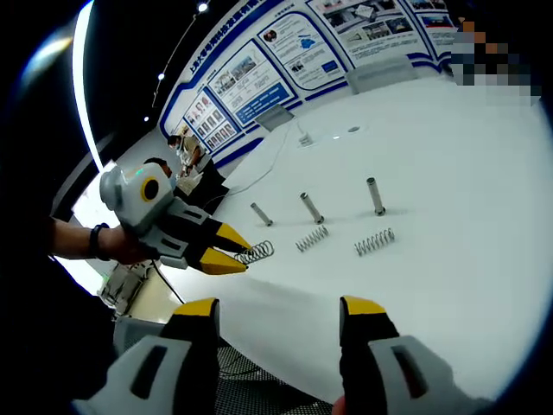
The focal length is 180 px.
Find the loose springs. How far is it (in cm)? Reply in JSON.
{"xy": [313, 238], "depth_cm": 27.1}
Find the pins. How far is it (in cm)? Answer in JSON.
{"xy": [262, 213], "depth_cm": 36.4}
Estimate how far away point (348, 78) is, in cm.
78.1
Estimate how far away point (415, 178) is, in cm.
22.9
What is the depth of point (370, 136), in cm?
40.2
